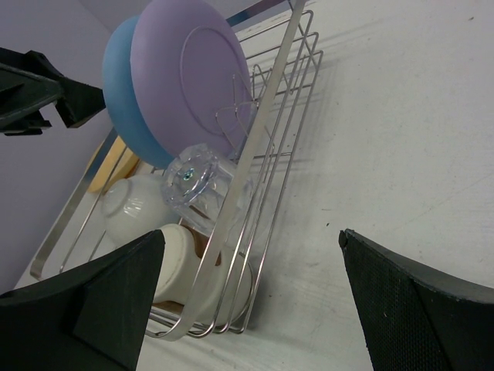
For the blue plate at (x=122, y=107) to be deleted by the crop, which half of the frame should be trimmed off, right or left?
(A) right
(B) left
B
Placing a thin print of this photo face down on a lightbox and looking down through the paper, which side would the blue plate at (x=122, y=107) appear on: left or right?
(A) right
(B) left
A
